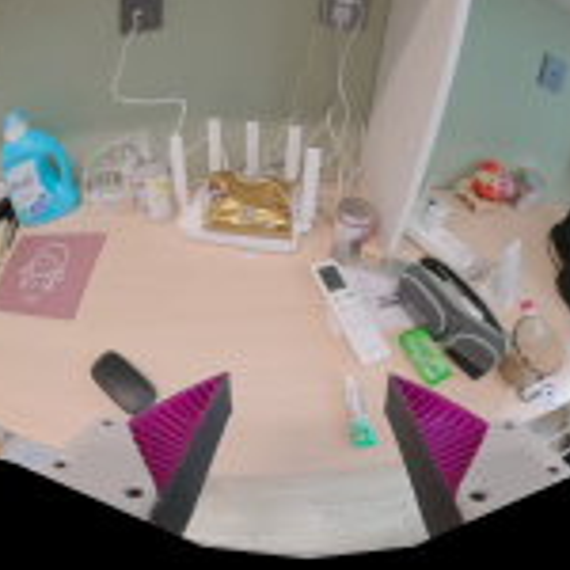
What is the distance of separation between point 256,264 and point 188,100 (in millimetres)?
357

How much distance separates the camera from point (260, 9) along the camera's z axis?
1.429 feet

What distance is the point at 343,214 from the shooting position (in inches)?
22.44

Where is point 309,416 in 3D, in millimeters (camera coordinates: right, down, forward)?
(30, 172, 411)

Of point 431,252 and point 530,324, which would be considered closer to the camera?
point 530,324

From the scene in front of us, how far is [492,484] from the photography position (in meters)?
0.065

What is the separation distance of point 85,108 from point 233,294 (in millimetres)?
522

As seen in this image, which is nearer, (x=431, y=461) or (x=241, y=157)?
(x=431, y=461)

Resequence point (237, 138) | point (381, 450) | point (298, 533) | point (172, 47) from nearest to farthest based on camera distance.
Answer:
point (381, 450), point (172, 47), point (237, 138), point (298, 533)

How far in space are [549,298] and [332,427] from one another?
1.803ft

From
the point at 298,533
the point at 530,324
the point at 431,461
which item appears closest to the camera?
the point at 431,461

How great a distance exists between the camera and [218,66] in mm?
519

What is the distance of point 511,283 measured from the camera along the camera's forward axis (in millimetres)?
510

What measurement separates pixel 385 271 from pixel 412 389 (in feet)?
1.464

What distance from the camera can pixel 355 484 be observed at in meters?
0.989

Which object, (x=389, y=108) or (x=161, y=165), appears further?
(x=161, y=165)

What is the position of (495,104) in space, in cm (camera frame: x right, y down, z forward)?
(48.9, -41.4, 57.3)

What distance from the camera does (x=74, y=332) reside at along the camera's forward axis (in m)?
0.460

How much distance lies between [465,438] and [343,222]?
0.507 metres

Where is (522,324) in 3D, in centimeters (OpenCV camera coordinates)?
(36.7, 7.1, 42.0)

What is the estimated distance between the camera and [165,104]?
570 millimetres

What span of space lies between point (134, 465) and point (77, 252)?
2.036 ft

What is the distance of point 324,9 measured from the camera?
43.2 cm
